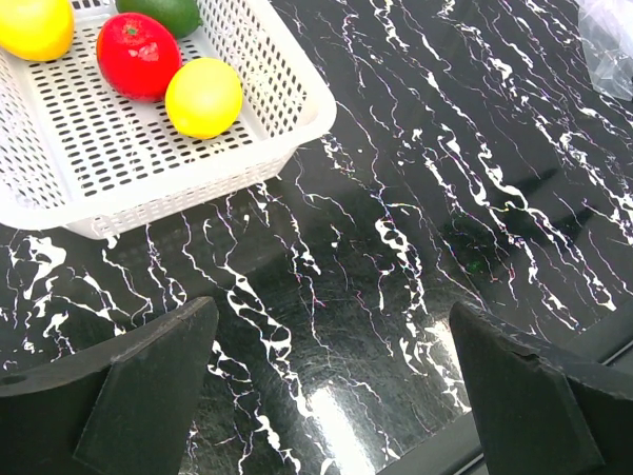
**If only the gripper can be moved, which way, right or left, should it go in the camera image to line up with the red fruit at (139, 57)?**
Left.

**With sorted(objs, key=lambda o: -o.x), would the green fruit at (176, 21) appear before or after a detection at the image's centre column?**
After.

**Does a band rising from the image's bottom edge touch the yellow fruit at (204, 94) before it touches the green fruit at (176, 21)?**
Yes.

